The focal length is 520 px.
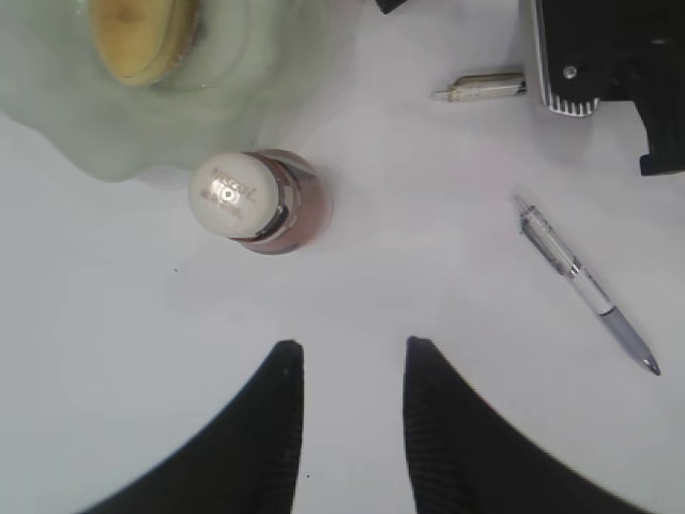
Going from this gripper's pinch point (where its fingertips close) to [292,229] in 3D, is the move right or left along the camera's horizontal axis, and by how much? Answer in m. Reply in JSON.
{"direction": "left", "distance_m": 0.026}

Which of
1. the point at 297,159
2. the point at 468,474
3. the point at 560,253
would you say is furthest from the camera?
the point at 560,253

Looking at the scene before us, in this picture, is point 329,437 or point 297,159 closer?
point 297,159

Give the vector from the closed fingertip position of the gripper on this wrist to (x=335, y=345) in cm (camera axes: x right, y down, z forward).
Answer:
(-0.7, 4.0, 23.9)

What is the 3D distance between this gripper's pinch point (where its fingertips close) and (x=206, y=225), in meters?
0.099

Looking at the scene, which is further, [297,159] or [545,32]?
[297,159]

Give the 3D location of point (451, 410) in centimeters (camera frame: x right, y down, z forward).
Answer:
(1.8, 2.8, 8.7)

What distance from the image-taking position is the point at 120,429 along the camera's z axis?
37.0 centimetres

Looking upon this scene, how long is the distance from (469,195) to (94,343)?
27.6 cm

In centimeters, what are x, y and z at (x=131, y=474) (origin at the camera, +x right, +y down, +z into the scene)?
(-14.8, 16.4, 37.1)

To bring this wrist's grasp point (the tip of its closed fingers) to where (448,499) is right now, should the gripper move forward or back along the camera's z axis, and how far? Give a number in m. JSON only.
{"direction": "back", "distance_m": 0.043}

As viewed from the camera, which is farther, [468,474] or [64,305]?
[64,305]

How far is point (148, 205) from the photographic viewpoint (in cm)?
36.2

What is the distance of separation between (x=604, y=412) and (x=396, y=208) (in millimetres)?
194

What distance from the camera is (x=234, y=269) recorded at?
0.361 metres

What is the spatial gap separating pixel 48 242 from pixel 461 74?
0.993 ft

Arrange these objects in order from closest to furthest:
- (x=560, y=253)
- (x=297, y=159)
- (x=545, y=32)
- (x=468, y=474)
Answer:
(x=468, y=474) < (x=545, y=32) < (x=297, y=159) < (x=560, y=253)

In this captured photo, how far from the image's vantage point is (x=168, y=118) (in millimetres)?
352

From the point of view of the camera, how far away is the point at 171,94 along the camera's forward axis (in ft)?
1.160

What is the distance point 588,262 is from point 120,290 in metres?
0.316

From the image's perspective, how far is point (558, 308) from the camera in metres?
0.352

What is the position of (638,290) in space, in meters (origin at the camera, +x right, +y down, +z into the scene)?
(0.194, 0.033, 0.349)

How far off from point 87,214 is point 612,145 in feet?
1.163

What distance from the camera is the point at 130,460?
371 mm

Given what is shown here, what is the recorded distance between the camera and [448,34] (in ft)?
1.143

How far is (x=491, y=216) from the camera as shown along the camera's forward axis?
351 millimetres

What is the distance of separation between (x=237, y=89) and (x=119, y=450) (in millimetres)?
262
